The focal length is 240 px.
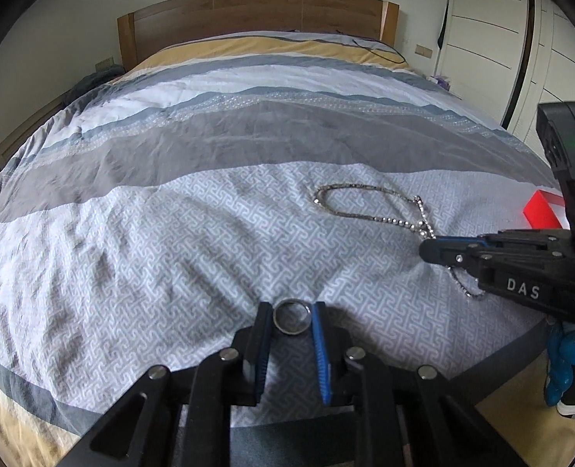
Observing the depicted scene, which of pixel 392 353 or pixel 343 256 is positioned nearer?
pixel 392 353

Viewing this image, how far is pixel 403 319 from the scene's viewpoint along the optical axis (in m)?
0.109

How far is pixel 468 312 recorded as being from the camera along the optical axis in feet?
0.365

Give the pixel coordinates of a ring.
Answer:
(292, 316)

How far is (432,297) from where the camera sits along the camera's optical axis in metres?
0.118

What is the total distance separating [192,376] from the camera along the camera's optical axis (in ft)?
0.219

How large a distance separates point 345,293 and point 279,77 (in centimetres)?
49.9

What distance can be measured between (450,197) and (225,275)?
0.201 meters

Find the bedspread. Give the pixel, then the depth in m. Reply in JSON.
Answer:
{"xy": [149, 234], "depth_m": 0.140}

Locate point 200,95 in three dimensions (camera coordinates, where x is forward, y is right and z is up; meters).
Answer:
(0.354, -0.154, 0.247)

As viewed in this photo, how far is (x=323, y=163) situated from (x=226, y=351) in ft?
0.544

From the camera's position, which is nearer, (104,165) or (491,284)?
(491,284)

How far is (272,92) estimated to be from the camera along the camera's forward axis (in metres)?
0.342

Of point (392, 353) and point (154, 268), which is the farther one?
point (154, 268)

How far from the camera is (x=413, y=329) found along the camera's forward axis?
0.346 ft

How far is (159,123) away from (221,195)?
0.723 ft

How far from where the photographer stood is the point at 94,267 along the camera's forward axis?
4.80 inches

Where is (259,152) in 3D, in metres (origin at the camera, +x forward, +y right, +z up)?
(0.205, -0.025, 0.073)

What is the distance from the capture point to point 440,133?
0.944ft
